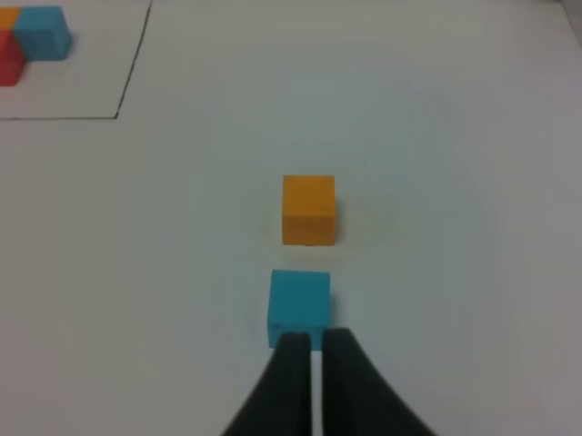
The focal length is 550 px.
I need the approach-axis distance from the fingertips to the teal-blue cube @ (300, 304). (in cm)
21.9
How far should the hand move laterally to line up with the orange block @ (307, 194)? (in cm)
right by 1.8
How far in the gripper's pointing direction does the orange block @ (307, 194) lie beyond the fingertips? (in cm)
30.0
